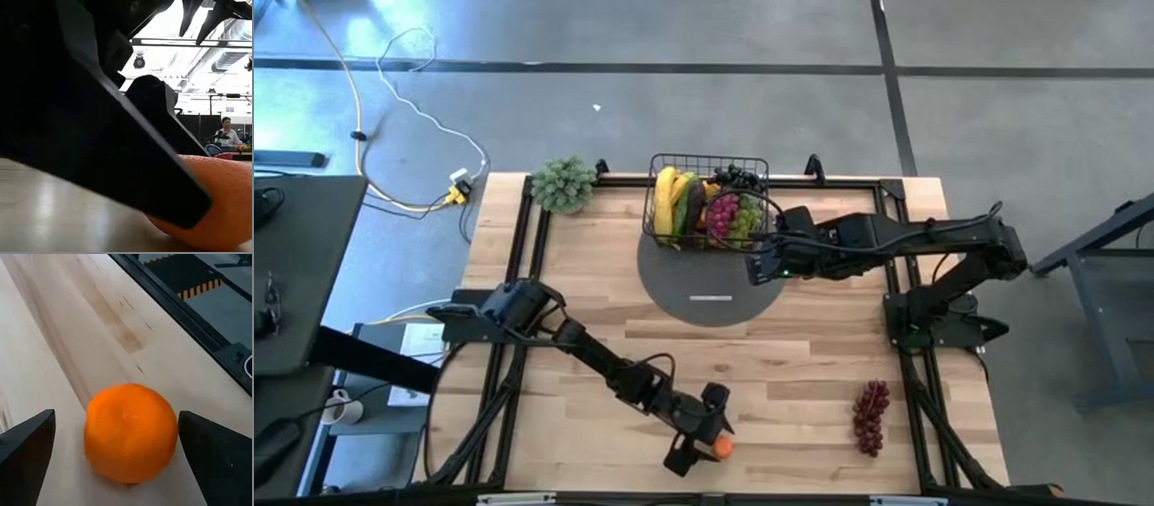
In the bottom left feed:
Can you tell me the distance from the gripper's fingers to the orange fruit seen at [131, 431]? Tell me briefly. The distance separating the orange fruit seen at [131, 431] from the fingertips is 0.8 in.
